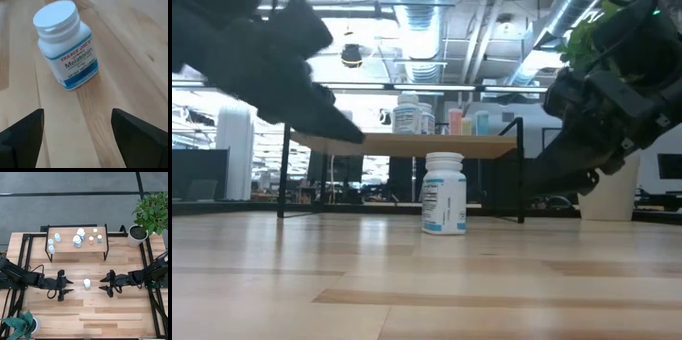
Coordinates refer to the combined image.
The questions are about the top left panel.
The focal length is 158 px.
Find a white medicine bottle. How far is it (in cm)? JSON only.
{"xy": [64, 46], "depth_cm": 14.1}
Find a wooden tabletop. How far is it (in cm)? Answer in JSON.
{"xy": [159, 63], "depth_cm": 17.2}
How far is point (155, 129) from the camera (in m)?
0.07
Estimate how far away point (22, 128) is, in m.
0.07
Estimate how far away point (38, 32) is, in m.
0.14
